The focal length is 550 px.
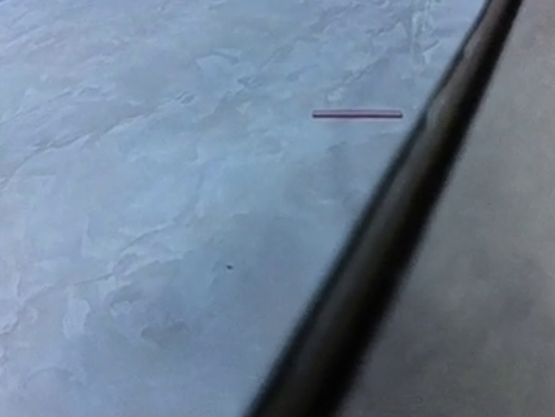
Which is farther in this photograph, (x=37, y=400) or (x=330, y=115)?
(x=330, y=115)

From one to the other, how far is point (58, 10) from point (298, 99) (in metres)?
0.195

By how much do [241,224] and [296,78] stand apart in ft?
0.294

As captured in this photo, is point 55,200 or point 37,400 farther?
point 55,200

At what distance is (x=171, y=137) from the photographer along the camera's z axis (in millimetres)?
208

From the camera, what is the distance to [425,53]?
0.809 ft

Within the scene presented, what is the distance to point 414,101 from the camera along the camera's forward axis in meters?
0.217

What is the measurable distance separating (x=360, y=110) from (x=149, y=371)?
13.0 cm

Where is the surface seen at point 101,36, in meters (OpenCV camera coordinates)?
(-0.099, -0.091, 0.280)

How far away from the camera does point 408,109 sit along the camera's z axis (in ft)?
0.700

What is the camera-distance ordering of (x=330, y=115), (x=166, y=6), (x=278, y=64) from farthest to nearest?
(x=166, y=6), (x=278, y=64), (x=330, y=115)

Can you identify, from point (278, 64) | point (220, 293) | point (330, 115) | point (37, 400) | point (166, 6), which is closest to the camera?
point (37, 400)

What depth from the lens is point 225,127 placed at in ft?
0.691

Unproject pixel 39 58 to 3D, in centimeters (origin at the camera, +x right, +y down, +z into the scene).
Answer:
(-13.0, -7.7, 26.8)

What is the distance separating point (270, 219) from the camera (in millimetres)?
173

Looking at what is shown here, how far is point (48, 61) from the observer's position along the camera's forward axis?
0.867 feet

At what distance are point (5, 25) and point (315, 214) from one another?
10.14 inches

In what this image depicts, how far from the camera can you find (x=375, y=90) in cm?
22.5

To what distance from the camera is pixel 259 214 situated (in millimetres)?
175

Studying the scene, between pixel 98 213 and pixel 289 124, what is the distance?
0.079m

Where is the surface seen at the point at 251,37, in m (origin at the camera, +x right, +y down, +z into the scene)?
(-0.014, -0.085, 0.267)

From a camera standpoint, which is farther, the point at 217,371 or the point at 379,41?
the point at 379,41

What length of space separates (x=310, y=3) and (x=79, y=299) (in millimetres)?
216
